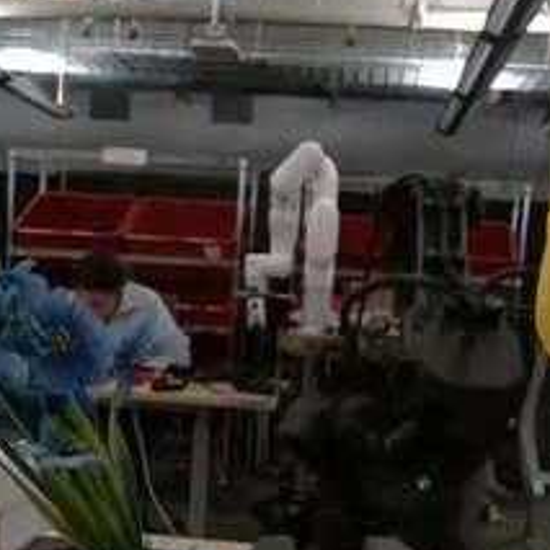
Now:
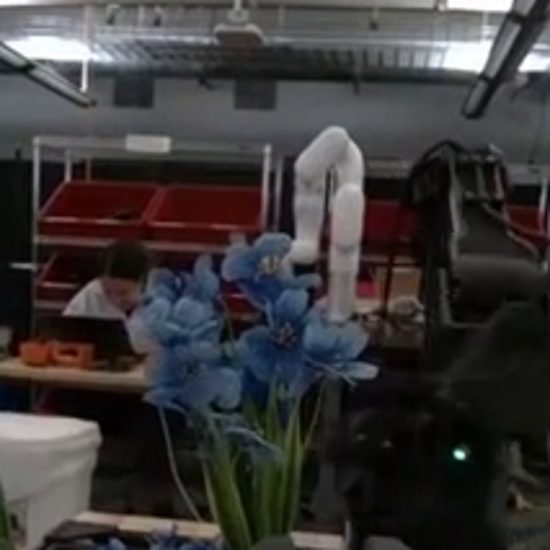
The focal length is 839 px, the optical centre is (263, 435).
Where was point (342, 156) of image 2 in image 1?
[317, 171]
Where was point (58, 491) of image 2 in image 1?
[29, 506]
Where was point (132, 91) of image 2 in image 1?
[109, 104]
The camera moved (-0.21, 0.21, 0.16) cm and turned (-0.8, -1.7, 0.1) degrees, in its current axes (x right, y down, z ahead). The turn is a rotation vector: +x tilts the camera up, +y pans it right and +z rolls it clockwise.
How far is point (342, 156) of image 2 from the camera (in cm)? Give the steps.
Same point in image 1: (317, 171)
Lens distortion: small
With the camera's turn undone = (317, 171) rotated by (0.8, 1.7, -0.1) degrees = (342, 157)
Parallax in y = 157 - 156 = 1 px, too small to triangulate
Estimated depth ≈ 248.3 cm
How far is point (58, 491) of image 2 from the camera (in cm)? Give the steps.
Same point in image 1: (29, 506)
Lens distortion: small
With the camera's turn undone = (29, 506) rotated by (0.8, 1.7, -0.1) degrees = (56, 494)
Parallax in y = 494 - 491 = 3 px, too small to triangulate
Estimated depth ≈ 257.6 cm
